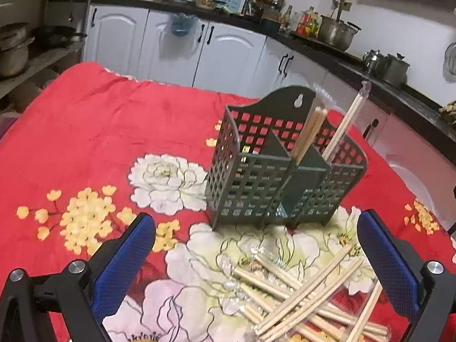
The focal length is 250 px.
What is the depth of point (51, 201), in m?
0.209
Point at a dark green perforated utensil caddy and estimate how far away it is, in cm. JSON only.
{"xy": [256, 185], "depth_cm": 25.8}
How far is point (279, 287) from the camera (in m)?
0.222
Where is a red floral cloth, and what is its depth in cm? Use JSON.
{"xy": [73, 159], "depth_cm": 26.9}
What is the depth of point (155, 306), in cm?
17.0
